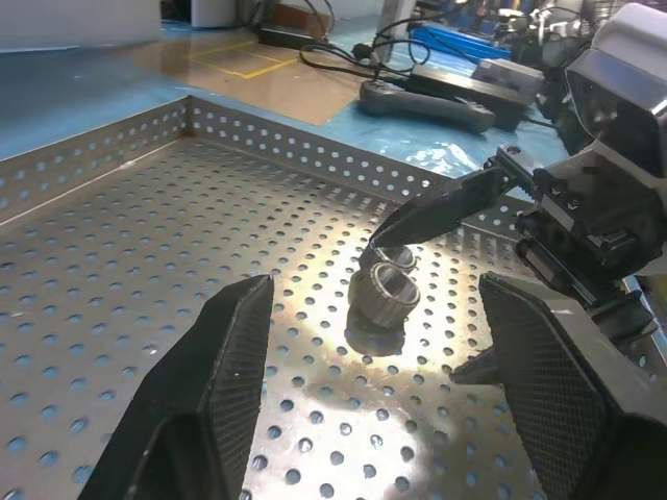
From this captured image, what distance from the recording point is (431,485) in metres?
0.169

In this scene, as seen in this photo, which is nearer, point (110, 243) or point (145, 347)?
point (145, 347)

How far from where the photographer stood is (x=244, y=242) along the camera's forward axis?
0.905 ft

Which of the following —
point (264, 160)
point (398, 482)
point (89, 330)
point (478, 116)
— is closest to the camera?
point (398, 482)

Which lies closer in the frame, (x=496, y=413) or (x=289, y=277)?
(x=496, y=413)

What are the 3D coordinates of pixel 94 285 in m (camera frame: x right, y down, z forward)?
(-0.128, 0.018, 0.217)

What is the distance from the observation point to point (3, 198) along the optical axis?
0.805ft

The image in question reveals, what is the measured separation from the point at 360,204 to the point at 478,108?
0.355 metres

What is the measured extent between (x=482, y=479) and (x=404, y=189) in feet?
0.823

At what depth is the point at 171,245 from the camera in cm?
25.8

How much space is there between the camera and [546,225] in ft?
0.616

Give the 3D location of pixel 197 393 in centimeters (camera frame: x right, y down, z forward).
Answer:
(-2.0, 2.1, 6.1)

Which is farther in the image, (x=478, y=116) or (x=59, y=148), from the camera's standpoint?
(x=478, y=116)

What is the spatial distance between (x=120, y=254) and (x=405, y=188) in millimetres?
240

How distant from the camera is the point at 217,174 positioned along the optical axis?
350 millimetres

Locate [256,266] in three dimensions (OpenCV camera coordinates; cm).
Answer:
(-4.8, 0.9, 25.9)

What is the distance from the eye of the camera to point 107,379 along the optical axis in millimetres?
174

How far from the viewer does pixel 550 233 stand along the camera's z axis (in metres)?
0.185

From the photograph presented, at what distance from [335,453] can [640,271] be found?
148 millimetres

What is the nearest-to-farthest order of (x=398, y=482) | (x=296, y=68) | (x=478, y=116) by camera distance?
1. (x=398, y=482)
2. (x=478, y=116)
3. (x=296, y=68)

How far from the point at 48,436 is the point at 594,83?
0.774 ft

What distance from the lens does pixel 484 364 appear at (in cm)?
18.5

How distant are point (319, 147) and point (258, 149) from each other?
6.2 centimetres
